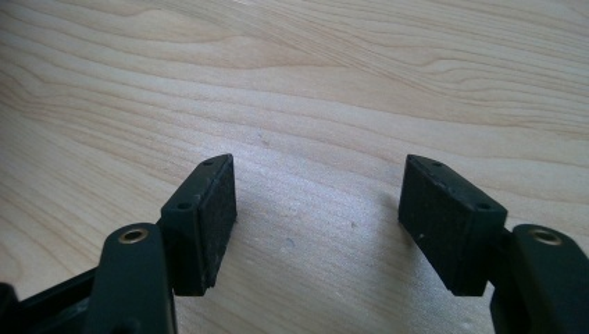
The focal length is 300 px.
Pick the nearer of the spot at pixel (211, 277) and the spot at pixel (25, 16). Answer in a sentence. -> Between the spot at pixel (211, 277) and the spot at pixel (25, 16), the one more in the foreground is the spot at pixel (211, 277).
Depth of the spot at pixel (542, 63) from the viewer (cm)? Answer in a sentence. -> From the look of it, the spot at pixel (542, 63) is 14.6cm from the camera.
When you look at this photo, can you tell me which of the two, the spot at pixel (138, 199) or the spot at pixel (479, 276), is positioned farther away from the camera that took it? Answer in a sentence. -> Of the spot at pixel (138, 199) and the spot at pixel (479, 276), the more remote from the camera is the spot at pixel (138, 199).
How far off is the spot at pixel (45, 260) from whoever took this picture (cm)? Answer in a sentence. -> From where the picture was taken, the spot at pixel (45, 260) is about 10.0cm away.
What's the depth to the spot at pixel (286, 305) (cm)? Answer in a sentence. -> In camera coordinates, the spot at pixel (286, 305) has a depth of 9.4cm.
Let me check the distance from the spot at pixel (542, 63) to the spot at pixel (286, 305). (in cm) Answer in a sentence. -> The distance from the spot at pixel (542, 63) to the spot at pixel (286, 305) is 16.3cm.
